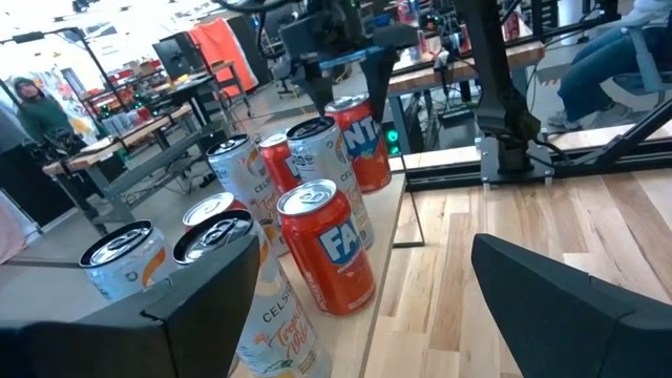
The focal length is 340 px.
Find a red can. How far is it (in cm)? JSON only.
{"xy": [327, 250], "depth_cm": 28.4}
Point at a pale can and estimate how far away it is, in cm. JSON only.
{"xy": [281, 316], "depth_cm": 22.6}
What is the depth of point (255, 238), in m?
0.105
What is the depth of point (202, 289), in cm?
7.0
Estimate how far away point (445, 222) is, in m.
0.635
